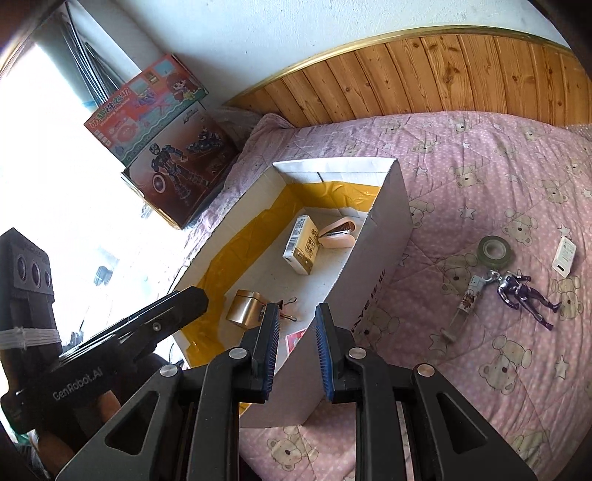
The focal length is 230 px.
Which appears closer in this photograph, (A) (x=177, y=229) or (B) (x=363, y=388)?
(B) (x=363, y=388)

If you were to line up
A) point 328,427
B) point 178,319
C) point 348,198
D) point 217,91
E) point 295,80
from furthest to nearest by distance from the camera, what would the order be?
1. point 217,91
2. point 295,80
3. point 348,198
4. point 328,427
5. point 178,319

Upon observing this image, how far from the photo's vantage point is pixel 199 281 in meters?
0.325

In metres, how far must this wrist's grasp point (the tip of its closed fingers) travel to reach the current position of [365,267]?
0.095

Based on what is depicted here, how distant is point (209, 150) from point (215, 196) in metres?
0.233

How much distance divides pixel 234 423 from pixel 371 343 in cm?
22.5

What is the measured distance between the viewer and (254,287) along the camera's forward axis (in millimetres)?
391

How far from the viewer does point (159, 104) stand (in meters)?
0.634

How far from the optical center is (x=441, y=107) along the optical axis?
1.309 ft

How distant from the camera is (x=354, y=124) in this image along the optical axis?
22.10 inches

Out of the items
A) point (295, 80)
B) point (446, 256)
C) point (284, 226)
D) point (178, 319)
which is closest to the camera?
point (178, 319)

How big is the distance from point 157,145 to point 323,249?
0.725m

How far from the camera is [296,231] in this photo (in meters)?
0.335

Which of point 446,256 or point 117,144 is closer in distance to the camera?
point 446,256

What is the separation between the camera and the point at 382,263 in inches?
8.90

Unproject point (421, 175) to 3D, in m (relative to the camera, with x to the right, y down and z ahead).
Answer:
(0.220, -0.132, 0.339)

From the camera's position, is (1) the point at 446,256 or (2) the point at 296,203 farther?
(2) the point at 296,203

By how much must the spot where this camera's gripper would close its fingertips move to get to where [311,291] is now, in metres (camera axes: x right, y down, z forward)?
(0.022, 0.022, 0.195)

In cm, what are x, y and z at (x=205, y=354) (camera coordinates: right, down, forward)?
(-11.9, 13.7, 26.4)

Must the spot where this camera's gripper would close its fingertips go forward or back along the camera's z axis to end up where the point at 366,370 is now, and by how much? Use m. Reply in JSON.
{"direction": "back", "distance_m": 0.062}

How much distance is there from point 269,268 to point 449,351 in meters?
0.310

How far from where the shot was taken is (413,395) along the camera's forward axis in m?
0.060

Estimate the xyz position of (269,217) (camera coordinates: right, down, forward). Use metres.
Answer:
(-0.045, -0.057, 0.387)

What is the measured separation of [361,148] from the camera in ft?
1.554

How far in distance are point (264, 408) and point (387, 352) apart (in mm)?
147

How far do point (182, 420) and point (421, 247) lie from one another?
30.6 centimetres

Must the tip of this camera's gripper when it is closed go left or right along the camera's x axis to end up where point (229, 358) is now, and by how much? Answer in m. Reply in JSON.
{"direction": "left", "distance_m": 0.025}
